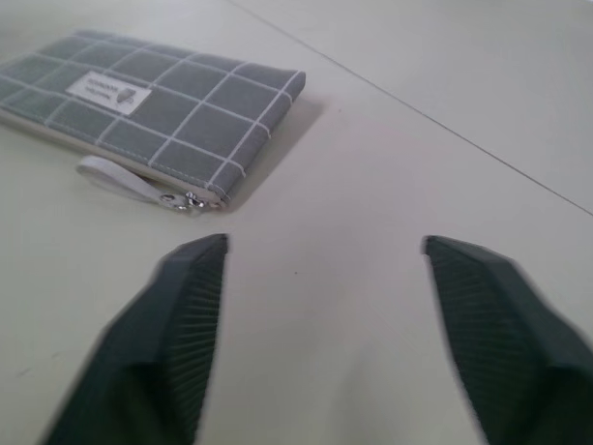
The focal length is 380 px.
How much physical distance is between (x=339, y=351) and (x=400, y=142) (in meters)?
0.17

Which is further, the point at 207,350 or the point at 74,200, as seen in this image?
the point at 74,200

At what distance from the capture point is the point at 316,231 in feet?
0.67

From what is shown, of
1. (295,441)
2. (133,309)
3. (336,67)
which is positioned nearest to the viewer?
(133,309)

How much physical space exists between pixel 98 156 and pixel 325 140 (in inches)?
5.70

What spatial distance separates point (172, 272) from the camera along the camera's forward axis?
0.07 meters

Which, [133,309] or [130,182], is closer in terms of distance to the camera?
[133,309]

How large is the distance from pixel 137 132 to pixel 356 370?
0.19 meters

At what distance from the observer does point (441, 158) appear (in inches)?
10.10

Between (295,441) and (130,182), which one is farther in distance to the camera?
(130,182)

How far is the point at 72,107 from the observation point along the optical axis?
25.0cm

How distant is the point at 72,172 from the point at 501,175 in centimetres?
26.5

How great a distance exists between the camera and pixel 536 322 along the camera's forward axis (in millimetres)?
63

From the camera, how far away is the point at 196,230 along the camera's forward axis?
19.9 cm

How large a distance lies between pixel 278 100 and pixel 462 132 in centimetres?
13.6

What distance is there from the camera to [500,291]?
68mm

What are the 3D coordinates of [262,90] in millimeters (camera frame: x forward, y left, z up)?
(266, 24, 92)

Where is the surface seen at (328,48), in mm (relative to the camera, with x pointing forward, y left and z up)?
(361, -30, 165)

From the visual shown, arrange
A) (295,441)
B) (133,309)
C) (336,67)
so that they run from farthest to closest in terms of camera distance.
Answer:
1. (336,67)
2. (295,441)
3. (133,309)

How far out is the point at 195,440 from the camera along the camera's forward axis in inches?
2.75

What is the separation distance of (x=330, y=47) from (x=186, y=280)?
34.6 cm

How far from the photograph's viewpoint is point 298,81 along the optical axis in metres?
0.28

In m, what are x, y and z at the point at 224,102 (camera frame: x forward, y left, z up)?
(0.257, 0.048, 0.081)
